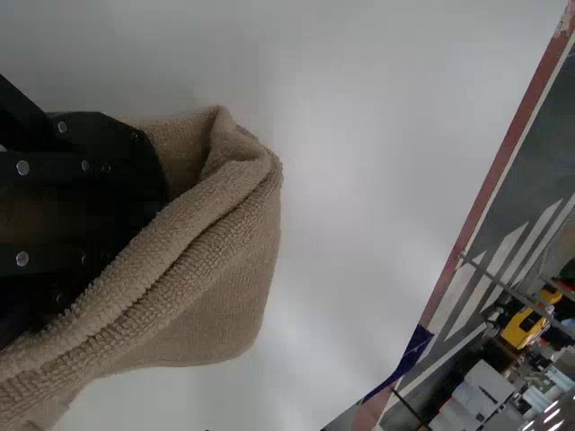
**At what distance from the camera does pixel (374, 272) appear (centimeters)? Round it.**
Depth: 48 centimeters.

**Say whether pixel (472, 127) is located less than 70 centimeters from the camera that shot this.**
yes

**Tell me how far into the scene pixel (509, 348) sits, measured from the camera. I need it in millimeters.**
It's roughly 7729 millimeters from the lens.

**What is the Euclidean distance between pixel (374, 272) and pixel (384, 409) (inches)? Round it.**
Roughly 242 inches in a straight line.

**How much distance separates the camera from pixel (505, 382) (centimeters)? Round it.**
It's about 704 centimeters away.

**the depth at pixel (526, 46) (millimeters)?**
The camera is 373 millimeters from pixel (526, 46).

